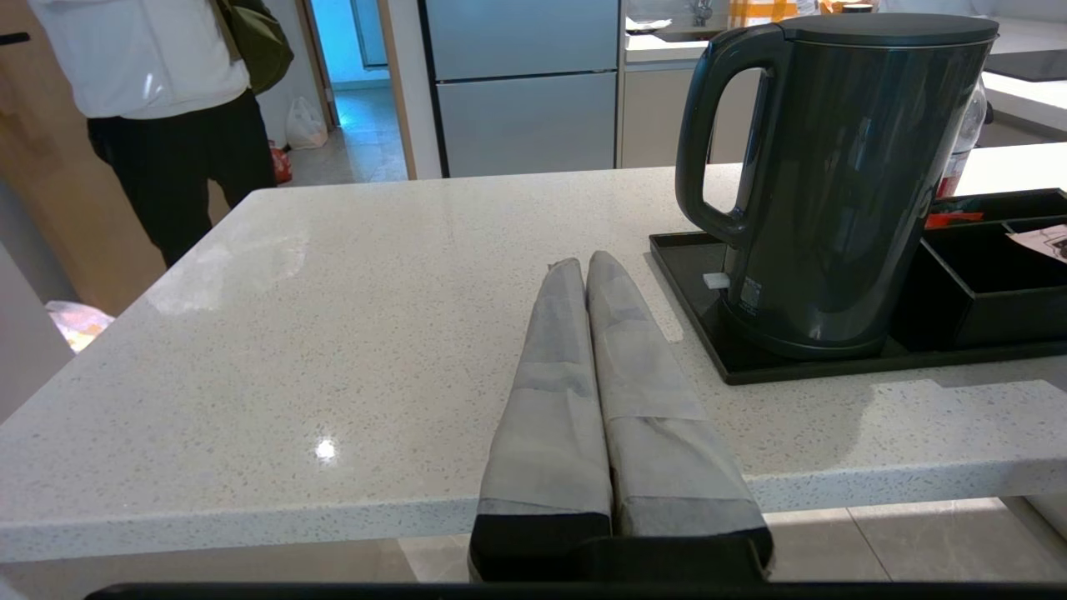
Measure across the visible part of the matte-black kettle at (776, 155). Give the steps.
True span ≈ 18.1 cm
Edges: (681, 127), (931, 201)
Apparent span = √((931 − 681)² + (201 − 127)²) = 261 px
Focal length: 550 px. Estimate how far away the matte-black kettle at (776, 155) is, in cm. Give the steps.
Distance from the camera = focal length × true span / apparent span = 550 × 18.1 / 261 = 38.1 cm
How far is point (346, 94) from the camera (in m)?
5.677
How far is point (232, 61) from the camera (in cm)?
144.9
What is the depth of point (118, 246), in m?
1.990
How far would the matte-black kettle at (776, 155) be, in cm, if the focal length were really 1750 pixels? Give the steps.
Distance from the camera = focal length × true span / apparent span = 1750 × 18.1 / 261 = 121.4 cm
